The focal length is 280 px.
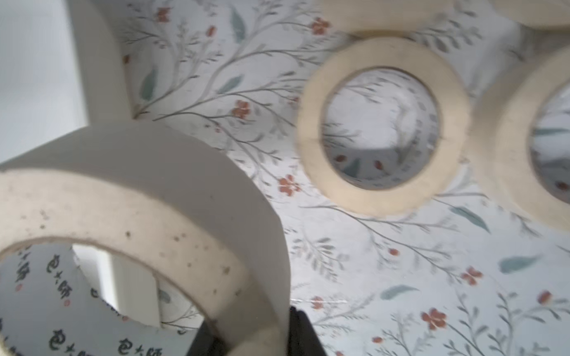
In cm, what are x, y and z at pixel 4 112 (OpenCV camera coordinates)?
(-29.2, -6.3, 25.9)

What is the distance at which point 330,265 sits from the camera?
25.8 cm

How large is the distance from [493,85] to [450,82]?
0.05m

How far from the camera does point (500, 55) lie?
0.735ft

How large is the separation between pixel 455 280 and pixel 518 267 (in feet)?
0.15

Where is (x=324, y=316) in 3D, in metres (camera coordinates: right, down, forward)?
(0.035, 0.118, 0.266)

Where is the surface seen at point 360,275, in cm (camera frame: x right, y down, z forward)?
(6.5, 8.0, 25.8)

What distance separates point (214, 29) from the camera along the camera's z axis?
0.772ft

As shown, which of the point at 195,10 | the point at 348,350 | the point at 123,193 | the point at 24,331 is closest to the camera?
the point at 123,193

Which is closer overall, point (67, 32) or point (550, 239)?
point (67, 32)

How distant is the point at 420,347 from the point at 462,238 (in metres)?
0.10

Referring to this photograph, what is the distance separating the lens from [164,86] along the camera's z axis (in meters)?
0.24

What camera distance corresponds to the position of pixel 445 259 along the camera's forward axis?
249 mm

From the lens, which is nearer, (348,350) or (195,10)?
(195,10)

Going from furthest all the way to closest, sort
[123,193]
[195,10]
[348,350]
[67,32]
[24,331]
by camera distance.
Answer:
[348,350]
[195,10]
[67,32]
[24,331]
[123,193]

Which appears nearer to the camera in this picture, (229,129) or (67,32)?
(67,32)

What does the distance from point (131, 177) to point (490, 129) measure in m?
0.23

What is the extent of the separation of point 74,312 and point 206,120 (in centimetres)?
17.0

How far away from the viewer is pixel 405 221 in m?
0.25

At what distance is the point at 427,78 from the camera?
19.6cm

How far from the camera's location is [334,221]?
0.828ft

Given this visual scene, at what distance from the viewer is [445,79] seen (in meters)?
0.20

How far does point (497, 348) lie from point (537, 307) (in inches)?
1.74
